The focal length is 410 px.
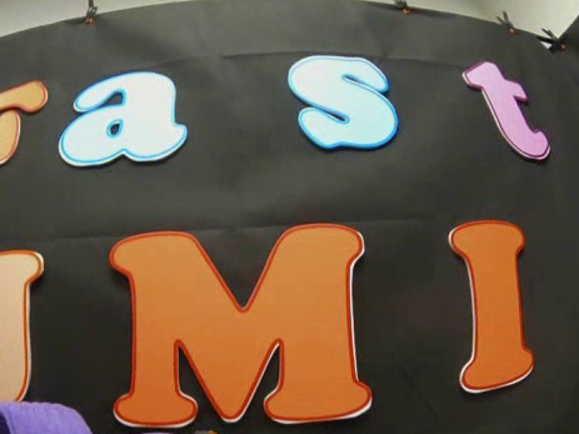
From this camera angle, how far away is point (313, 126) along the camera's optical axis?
662 mm

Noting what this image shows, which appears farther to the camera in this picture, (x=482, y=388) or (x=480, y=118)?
(x=480, y=118)

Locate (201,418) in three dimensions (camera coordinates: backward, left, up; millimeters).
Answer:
(-457, 102, -299)

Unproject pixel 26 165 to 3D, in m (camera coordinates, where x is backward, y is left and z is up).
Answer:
(-0.592, 0.450, 0.117)

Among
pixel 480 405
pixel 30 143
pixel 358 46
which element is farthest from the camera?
pixel 358 46

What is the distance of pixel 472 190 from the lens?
2.129ft

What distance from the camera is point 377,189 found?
0.62m

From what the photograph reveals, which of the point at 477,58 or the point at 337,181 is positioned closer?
the point at 337,181

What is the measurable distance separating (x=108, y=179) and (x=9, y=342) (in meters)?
0.34

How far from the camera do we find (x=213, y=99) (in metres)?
0.68

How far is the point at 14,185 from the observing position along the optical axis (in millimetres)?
574

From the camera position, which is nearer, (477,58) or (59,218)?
(59,218)

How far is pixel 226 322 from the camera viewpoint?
50.6 cm

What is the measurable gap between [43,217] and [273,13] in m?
0.70

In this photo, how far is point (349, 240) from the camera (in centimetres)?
57.7

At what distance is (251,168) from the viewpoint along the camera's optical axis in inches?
24.23

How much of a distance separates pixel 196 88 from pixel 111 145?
0.20 metres

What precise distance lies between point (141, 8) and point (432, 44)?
694 millimetres

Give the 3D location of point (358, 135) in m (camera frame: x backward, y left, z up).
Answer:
(-0.664, -0.121, 0.155)

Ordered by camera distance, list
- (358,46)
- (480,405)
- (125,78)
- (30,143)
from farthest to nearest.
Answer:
1. (358,46)
2. (125,78)
3. (30,143)
4. (480,405)

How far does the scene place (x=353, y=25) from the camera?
0.83 meters

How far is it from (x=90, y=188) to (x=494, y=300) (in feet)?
2.21

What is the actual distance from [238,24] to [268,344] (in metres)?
0.73
